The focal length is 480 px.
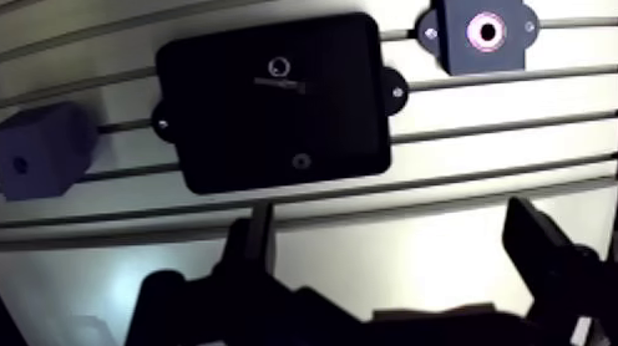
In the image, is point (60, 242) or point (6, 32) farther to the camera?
point (60, 242)

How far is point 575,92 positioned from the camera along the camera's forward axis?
427 millimetres

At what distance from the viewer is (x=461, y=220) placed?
47.9 cm

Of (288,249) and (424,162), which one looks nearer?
(424,162)

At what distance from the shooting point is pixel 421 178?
0.475 m

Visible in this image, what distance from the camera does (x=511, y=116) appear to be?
1.442 feet

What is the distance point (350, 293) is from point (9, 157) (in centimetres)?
38.7

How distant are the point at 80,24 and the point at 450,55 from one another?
1.136ft

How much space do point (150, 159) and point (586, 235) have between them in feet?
1.607

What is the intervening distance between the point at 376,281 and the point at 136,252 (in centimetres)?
26.7

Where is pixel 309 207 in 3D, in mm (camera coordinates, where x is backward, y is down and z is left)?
(-488, 35, -1)

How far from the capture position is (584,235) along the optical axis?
0.484 m

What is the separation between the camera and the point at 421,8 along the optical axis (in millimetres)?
399

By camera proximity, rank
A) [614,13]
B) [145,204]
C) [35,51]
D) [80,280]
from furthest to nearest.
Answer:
[80,280]
[145,204]
[35,51]
[614,13]

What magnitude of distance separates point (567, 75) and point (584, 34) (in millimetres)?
46

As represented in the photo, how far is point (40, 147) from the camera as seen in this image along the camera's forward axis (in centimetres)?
38.8

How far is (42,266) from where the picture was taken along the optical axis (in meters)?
0.519

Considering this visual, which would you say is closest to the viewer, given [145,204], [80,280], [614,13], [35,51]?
[614,13]

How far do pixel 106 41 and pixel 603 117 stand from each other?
1.690ft

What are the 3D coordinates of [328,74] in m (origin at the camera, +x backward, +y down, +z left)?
(-0.420, -0.088, -0.017)

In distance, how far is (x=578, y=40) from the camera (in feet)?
1.325

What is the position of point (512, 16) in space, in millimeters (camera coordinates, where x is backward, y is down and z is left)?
(-375, -135, -178)

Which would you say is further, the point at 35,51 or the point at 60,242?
the point at 60,242
